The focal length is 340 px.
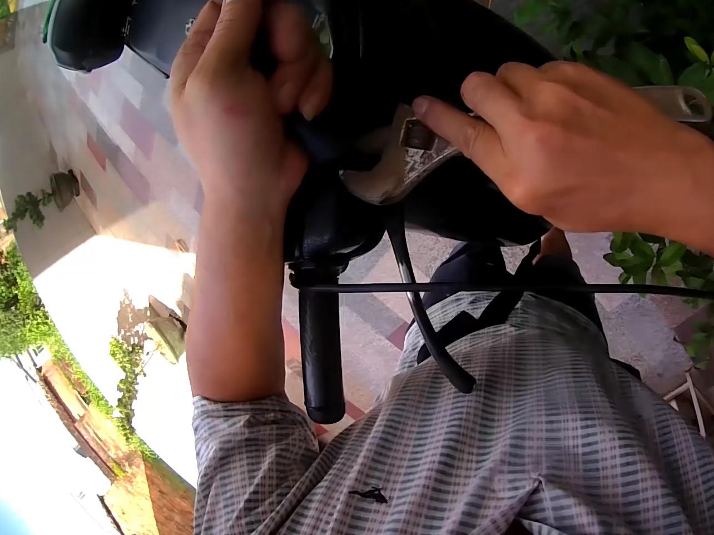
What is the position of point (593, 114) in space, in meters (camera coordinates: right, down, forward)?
(0.100, -0.069, 0.112)

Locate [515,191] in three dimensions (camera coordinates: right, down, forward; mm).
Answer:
(69, -35, 138)

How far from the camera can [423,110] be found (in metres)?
0.182

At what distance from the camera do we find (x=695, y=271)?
1.350 feet

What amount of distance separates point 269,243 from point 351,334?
1876 millimetres

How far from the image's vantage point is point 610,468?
14.0 centimetres

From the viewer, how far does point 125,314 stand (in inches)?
128.95

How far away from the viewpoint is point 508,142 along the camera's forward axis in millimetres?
136

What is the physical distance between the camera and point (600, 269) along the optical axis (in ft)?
3.521

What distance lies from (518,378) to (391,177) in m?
0.198

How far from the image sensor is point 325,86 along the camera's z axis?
0.530 ft

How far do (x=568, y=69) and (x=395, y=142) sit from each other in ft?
0.363

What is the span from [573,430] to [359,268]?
1.534m

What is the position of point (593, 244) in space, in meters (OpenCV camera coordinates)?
(0.917, -0.098, 1.102)

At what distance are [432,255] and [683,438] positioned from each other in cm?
135.2

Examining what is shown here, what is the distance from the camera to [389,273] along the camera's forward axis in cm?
162.0

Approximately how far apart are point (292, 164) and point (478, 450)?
8.59 inches

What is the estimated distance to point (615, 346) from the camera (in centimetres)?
120.7
